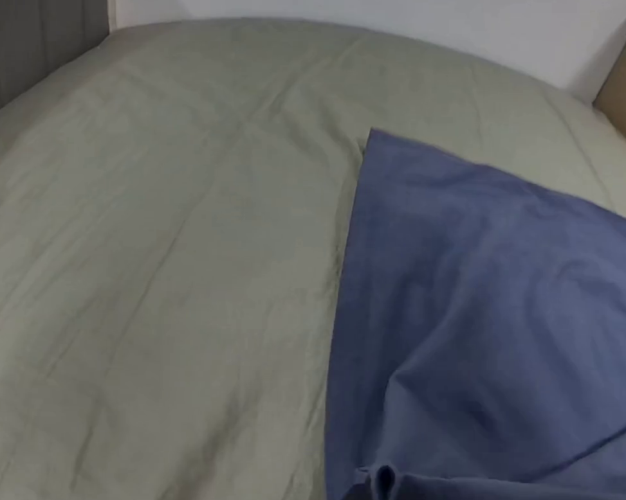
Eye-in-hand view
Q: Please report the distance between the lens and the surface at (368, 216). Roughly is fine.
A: Seen from the camera, the surface at (368, 216) lies at a depth of 30 cm.
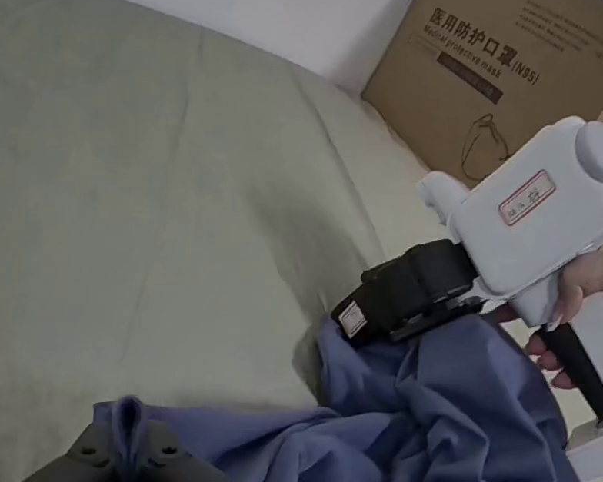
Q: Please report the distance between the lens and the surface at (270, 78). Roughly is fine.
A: Seen from the camera, the surface at (270, 78) lies at a depth of 76 cm.
